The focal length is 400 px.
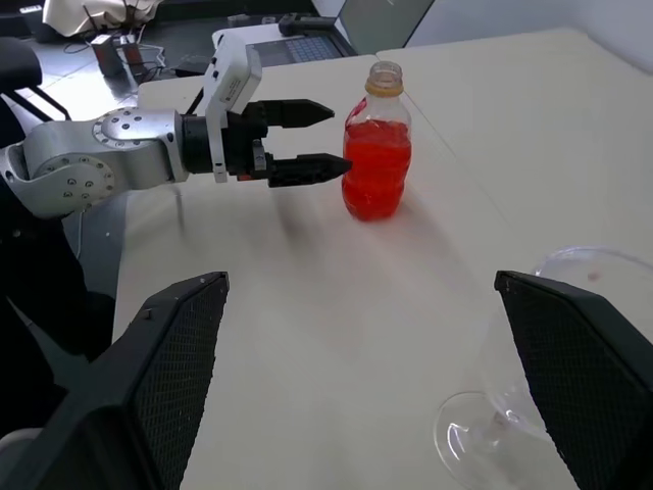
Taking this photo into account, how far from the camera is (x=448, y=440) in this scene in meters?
0.28

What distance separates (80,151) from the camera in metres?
0.30

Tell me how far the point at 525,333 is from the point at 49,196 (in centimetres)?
34.1

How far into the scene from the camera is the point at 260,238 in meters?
0.41

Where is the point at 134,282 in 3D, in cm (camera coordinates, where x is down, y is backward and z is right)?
(3.5, -37.4, -17.4)

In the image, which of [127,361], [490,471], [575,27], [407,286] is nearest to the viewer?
[127,361]

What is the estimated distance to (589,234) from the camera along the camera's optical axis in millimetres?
407

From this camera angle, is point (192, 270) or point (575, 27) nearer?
point (192, 270)

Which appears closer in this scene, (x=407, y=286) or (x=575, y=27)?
(x=407, y=286)

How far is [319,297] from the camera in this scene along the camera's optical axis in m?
0.36

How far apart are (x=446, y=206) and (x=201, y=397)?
39.0cm

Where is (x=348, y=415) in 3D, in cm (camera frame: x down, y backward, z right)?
(12.4, -29.1, 2.0)

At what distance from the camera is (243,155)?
0.33 meters

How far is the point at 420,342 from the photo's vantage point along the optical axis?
1.083 ft

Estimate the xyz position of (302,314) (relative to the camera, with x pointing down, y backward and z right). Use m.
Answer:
(0.061, -0.349, -0.016)

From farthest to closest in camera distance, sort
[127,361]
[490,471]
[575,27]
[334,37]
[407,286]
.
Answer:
[334,37]
[575,27]
[407,286]
[490,471]
[127,361]

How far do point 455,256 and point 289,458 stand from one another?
234mm

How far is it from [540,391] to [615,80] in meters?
0.73

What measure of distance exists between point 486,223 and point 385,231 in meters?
0.11

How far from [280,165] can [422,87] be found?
1.177 ft

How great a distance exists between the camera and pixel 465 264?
383 millimetres

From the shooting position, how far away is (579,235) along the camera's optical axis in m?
0.41
